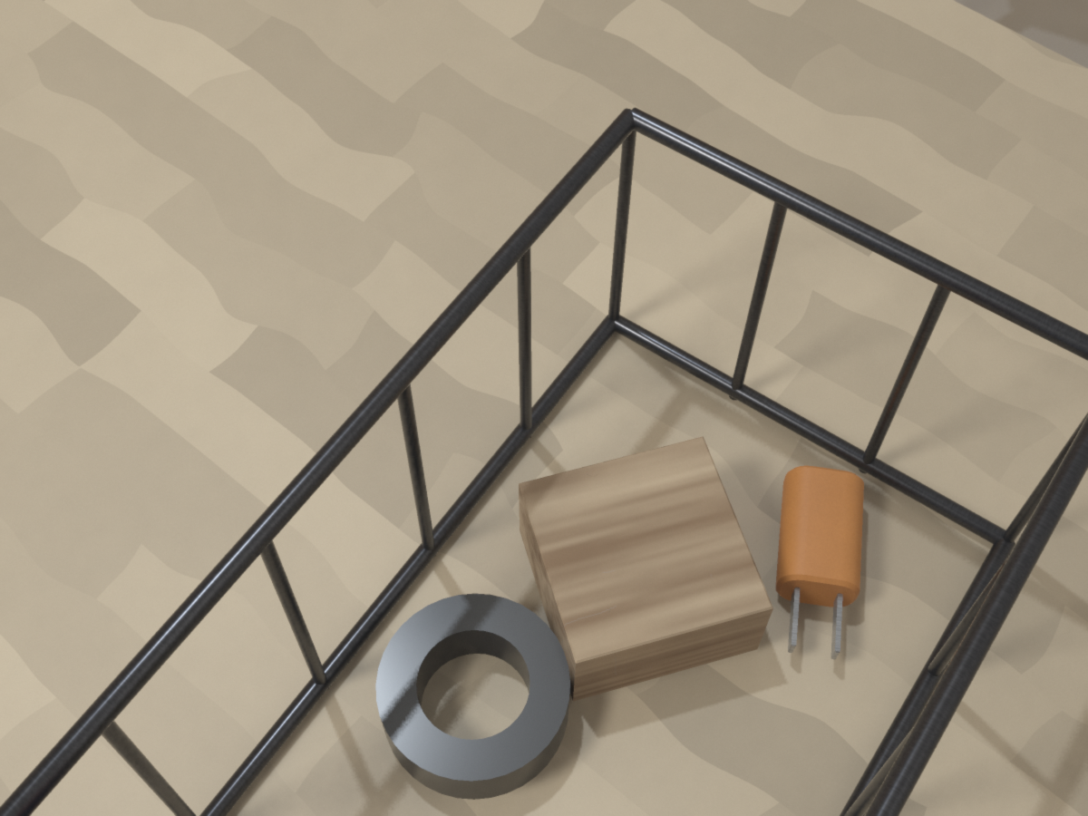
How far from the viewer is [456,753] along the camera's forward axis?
1.189 ft

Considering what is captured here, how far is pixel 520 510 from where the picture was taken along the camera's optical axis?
15.81 inches

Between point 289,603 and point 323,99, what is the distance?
247mm

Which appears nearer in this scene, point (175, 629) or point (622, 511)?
point (175, 629)

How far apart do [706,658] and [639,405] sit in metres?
0.092

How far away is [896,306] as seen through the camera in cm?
46.4

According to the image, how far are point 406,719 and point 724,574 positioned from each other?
0.321 feet

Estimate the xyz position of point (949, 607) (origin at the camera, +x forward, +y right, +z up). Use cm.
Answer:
(40.6, 12.4, -6.1)

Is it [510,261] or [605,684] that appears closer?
[510,261]

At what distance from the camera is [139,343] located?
455 millimetres

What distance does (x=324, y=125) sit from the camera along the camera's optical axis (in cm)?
50.7

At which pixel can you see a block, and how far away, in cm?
(642, 567), 37.6 cm

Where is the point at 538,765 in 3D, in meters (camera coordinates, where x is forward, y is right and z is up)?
(0.371, -0.002, -0.100)

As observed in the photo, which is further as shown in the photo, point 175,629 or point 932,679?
point 932,679

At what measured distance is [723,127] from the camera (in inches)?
19.96

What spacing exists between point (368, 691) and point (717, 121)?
10.05 inches

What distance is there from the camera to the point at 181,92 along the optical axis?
0.515m

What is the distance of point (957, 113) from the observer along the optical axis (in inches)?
20.13
